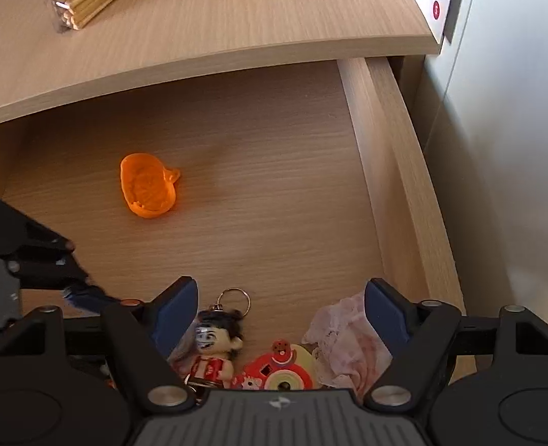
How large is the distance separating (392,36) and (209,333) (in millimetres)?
220

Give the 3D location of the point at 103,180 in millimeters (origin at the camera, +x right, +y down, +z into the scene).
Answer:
(-156, -36, 321)

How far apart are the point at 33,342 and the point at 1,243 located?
0.110 m

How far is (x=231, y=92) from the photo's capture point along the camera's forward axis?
0.349m

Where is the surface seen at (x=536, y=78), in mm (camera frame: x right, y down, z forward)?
(109, -57, 120)

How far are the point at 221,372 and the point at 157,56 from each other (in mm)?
203

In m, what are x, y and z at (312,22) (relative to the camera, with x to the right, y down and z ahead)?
(0.024, -0.125, 0.213)

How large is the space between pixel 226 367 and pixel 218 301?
2.11 inches

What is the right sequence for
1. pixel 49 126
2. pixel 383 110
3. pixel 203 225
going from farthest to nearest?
pixel 49 126 > pixel 203 225 > pixel 383 110

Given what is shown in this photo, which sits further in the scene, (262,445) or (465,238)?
(465,238)

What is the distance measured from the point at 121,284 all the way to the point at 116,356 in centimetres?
22.5

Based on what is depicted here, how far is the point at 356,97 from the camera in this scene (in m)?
0.282

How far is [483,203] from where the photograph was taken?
19.2cm

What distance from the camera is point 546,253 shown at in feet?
0.438

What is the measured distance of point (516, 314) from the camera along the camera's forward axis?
8.0 cm

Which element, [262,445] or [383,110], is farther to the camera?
[383,110]

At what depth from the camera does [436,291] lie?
165mm

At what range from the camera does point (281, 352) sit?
232 millimetres

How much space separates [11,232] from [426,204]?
21.5cm

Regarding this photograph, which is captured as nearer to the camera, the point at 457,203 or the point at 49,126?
the point at 457,203

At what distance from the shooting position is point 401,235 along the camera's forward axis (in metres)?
0.205

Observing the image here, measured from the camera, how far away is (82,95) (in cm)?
22.4

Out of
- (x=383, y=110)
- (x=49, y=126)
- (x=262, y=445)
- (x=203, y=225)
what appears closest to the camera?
(x=262, y=445)
